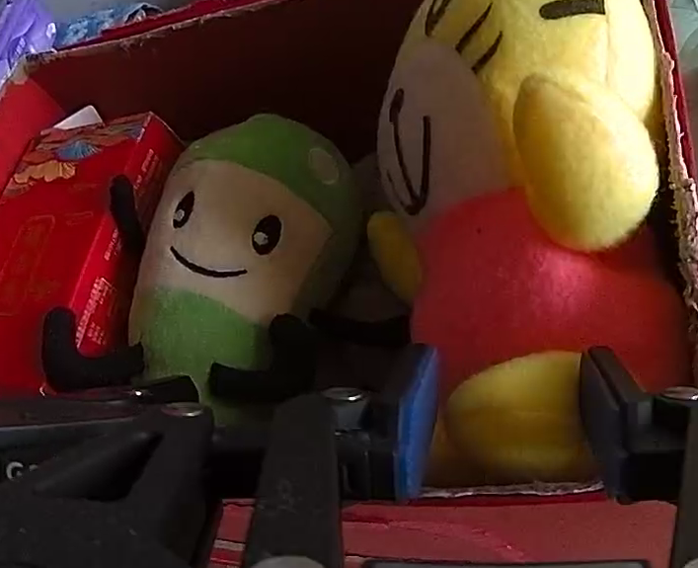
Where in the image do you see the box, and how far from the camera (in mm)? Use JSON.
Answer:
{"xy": [695, 230], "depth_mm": 157}

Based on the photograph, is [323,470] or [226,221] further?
[226,221]

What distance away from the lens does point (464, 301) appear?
0.619 ft

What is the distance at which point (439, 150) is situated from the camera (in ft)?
0.653

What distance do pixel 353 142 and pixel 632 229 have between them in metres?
0.183

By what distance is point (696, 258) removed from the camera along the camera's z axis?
152 mm

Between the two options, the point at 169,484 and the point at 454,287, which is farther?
the point at 454,287

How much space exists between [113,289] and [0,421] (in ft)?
0.453

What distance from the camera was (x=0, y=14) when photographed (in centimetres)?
59.0

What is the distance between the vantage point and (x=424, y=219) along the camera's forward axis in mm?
212

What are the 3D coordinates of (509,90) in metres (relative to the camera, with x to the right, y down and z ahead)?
(0.040, -0.048, 0.175)

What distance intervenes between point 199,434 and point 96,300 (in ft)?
0.629

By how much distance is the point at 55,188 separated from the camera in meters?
0.301

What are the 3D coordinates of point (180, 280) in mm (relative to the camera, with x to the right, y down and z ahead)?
(-59, 0, 250)

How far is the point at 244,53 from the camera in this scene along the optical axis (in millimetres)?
301

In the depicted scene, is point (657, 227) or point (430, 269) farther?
point (430, 269)

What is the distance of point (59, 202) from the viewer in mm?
294

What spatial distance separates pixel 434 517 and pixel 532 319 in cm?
5.3

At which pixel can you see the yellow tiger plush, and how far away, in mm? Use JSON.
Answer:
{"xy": [542, 131], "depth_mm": 159}
